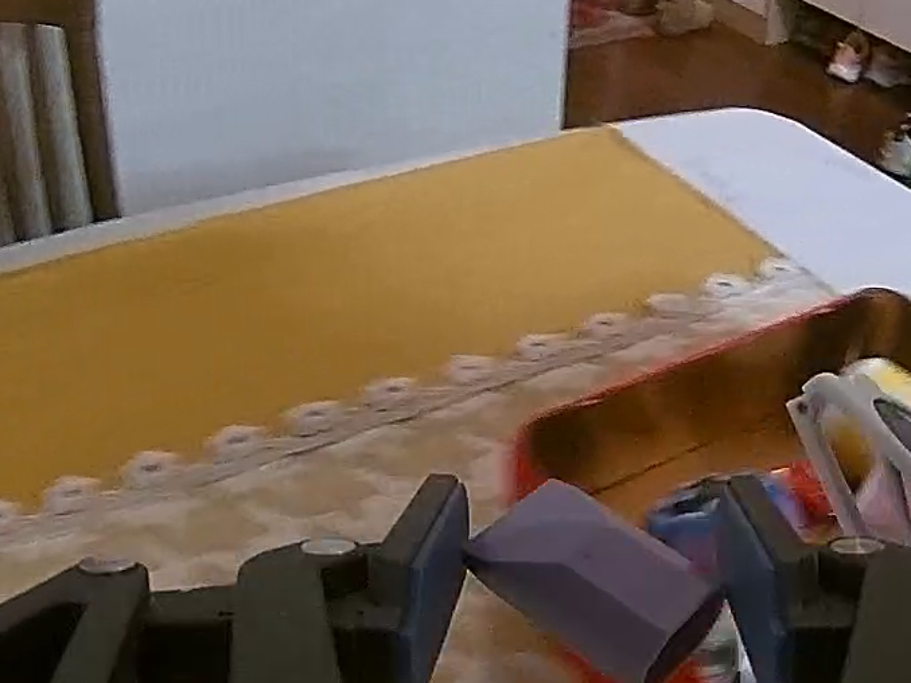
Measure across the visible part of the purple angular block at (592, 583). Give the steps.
Physical size ≈ 3.2 cm
Edges: (491, 524), (699, 646)
Size in pixels = √((699 - 491)² + (646 - 524)²) = 241 px
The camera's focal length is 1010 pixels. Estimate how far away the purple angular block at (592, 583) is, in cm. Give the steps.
Distance = focal length × physical size / size in pixels = 1010 × 3.2 / 241 = 13.4 cm
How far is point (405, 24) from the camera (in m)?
1.276
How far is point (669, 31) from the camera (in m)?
2.804
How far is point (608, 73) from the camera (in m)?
2.588
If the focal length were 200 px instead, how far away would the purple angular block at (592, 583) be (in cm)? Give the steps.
Distance = focal length × physical size / size in pixels = 200 × 3.2 / 241 = 2.7 cm
